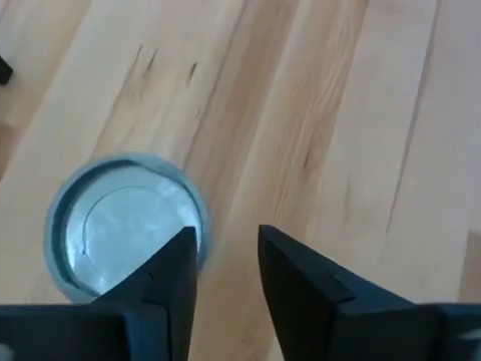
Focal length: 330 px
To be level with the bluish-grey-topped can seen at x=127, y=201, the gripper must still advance 2.6 cm.
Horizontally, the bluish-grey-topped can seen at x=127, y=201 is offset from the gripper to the left.
